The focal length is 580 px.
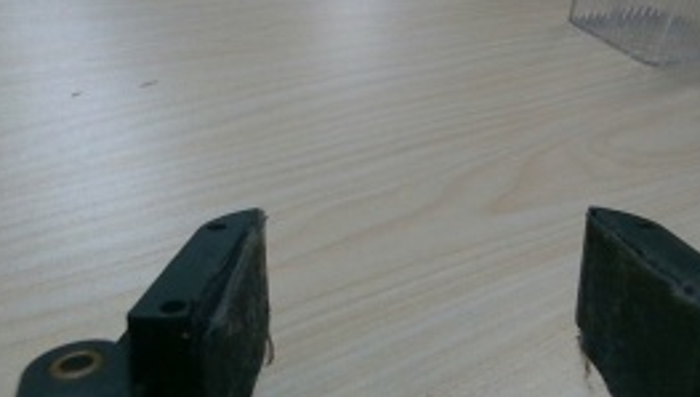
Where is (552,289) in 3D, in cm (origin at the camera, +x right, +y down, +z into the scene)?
(6.8, 3.1, 19.1)

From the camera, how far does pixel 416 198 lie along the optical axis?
225mm

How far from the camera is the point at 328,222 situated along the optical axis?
0.691 feet

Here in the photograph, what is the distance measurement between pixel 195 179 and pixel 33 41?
0.516 feet

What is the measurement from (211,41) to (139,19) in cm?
5.2

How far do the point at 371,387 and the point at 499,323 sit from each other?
47 mm

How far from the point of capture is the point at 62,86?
277 mm

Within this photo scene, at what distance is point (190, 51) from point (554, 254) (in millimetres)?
219

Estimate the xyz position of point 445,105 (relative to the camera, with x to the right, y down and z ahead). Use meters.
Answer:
(0.048, -0.046, 0.288)

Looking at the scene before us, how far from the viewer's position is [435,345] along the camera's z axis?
0.169m

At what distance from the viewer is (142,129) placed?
0.253 m

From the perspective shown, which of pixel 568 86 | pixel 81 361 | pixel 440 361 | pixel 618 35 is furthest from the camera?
pixel 618 35

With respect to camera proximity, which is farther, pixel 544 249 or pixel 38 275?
pixel 544 249

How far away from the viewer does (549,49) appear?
356mm

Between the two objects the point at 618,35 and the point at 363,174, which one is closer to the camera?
the point at 363,174

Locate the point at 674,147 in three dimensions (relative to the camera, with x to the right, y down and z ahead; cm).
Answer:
(15.7, -2.4, 27.0)

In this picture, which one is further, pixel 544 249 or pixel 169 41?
pixel 169 41

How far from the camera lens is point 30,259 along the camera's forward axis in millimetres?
187

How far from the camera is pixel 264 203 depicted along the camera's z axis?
218mm

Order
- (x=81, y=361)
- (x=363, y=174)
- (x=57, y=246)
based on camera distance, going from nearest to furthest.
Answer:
(x=81, y=361) → (x=57, y=246) → (x=363, y=174)

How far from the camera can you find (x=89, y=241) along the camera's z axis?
0.641 ft

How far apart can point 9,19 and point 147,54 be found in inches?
3.54

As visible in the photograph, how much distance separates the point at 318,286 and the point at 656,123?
0.680 ft
